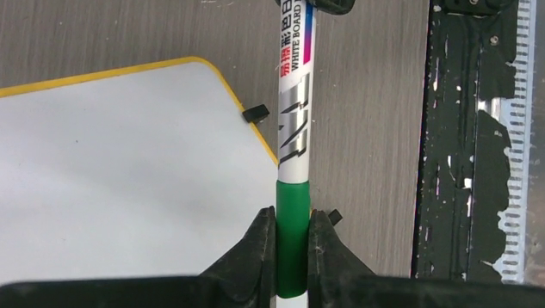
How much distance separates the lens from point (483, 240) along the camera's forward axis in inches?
16.23

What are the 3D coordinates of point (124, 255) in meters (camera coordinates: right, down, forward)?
(-0.102, 0.071, 0.261)

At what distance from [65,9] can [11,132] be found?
0.881 feet

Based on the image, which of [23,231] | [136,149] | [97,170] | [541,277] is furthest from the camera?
[541,277]

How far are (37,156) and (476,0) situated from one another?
48.0 centimetres

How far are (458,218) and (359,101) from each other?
7.05 inches

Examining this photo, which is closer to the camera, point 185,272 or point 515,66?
point 185,272

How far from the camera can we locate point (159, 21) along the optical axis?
17.96 inches

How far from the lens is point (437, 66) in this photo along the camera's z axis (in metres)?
0.441

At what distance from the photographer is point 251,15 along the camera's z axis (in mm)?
454

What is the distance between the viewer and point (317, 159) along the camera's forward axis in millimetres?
433

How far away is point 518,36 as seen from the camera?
440mm

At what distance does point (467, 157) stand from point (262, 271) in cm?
41.6

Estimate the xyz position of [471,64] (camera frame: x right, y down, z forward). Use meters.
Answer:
(0.241, -0.109, 0.438)

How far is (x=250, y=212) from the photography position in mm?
349

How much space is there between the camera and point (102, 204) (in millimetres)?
269

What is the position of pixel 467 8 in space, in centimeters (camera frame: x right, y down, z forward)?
(23.6, -17.6, 44.0)

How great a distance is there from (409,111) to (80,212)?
35.5 centimetres

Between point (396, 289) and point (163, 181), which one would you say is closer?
point (396, 289)

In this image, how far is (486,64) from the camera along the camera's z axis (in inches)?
17.19

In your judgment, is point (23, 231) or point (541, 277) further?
point (541, 277)

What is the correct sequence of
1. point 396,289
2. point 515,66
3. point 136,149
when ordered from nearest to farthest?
point 396,289, point 136,149, point 515,66

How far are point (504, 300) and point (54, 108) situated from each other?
1.014 ft
